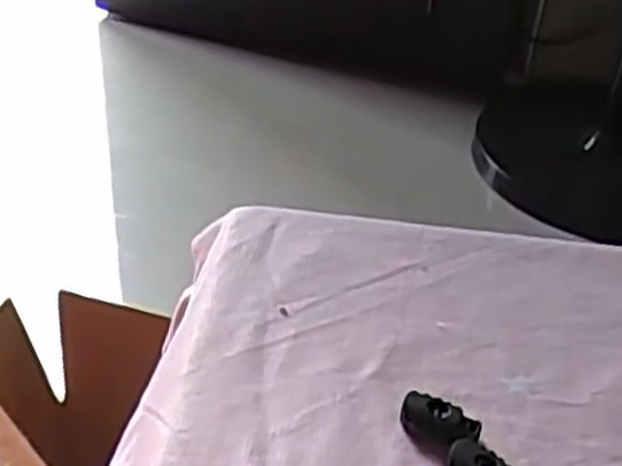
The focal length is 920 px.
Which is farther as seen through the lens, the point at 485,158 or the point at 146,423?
the point at 485,158

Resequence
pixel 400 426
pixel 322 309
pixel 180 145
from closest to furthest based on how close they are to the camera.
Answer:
pixel 400 426
pixel 322 309
pixel 180 145

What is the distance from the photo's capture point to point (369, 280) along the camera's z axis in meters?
0.39

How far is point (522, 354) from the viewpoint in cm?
36.0

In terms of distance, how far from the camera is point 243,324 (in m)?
0.36

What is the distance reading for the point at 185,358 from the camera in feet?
1.14

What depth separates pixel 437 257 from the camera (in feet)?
1.33

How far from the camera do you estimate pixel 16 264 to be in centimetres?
165.1

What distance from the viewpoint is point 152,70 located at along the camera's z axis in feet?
4.82

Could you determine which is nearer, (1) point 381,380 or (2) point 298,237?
(1) point 381,380

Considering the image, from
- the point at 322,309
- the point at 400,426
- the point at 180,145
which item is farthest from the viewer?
the point at 180,145

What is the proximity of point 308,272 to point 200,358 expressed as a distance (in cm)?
6.7

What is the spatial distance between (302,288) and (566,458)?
0.412ft

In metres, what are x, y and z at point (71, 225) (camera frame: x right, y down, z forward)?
(-0.397, -0.012, 1.538)

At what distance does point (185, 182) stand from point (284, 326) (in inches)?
42.01

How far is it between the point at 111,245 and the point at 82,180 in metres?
0.15

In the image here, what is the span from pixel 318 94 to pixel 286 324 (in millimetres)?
1082

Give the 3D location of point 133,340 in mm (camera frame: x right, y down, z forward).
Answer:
(-130, 79, 676)

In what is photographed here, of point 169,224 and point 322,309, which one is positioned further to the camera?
point 169,224

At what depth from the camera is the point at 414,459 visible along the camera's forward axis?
31.6cm

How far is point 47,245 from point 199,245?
121.1 centimetres

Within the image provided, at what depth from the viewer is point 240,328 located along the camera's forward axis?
360mm

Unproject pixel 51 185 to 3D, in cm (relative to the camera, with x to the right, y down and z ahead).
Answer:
(-45.1, -8.2, 161.3)
